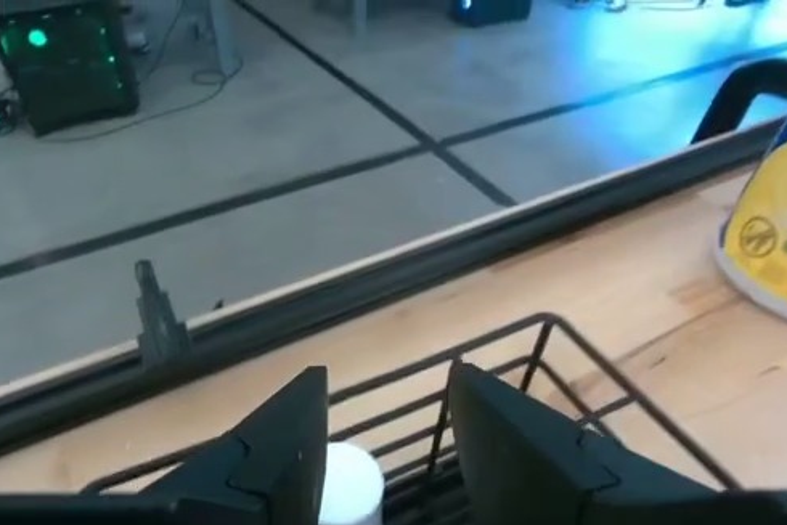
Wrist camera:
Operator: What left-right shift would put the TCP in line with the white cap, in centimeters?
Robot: Left: 0.9 centimeters
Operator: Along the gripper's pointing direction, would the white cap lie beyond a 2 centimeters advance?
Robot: No
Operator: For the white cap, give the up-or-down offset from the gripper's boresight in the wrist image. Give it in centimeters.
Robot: Down: 3.3 centimeters
